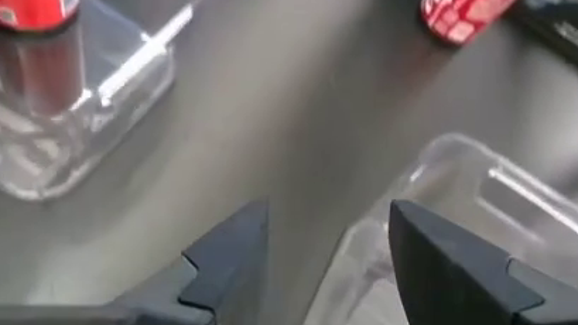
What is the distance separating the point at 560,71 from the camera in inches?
19.93

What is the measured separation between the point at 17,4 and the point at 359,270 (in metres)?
0.281

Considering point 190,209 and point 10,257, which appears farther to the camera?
point 190,209

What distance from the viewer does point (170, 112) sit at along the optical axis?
323 mm

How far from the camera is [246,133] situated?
0.337 meters

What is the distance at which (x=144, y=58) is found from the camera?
221 mm

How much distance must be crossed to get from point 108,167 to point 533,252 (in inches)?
11.10

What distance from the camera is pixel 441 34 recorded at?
1.472 feet

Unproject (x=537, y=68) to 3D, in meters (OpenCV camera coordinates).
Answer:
(0.272, -0.103, 0.495)

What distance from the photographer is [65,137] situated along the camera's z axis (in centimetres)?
29.0

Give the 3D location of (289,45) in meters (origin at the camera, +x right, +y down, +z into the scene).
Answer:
(0.000, -0.100, 0.387)

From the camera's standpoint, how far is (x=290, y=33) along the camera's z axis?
1.294 ft

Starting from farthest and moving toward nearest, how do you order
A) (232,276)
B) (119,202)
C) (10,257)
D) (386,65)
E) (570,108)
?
1. (570,108)
2. (386,65)
3. (119,202)
4. (10,257)
5. (232,276)

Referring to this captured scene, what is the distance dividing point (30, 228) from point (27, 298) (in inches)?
1.55

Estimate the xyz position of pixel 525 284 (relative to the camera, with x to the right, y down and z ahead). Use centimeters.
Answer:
(3.4, 1.8, 6.6)

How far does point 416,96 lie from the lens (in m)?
0.413

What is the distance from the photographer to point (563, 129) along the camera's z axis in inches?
18.28

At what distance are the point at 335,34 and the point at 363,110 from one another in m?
0.081

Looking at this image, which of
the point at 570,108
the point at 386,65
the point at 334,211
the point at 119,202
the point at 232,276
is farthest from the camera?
the point at 570,108

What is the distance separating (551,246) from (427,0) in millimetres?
269

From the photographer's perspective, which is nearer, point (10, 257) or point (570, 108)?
point (10, 257)

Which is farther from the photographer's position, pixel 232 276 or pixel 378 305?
pixel 378 305

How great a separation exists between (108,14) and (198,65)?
0.077m
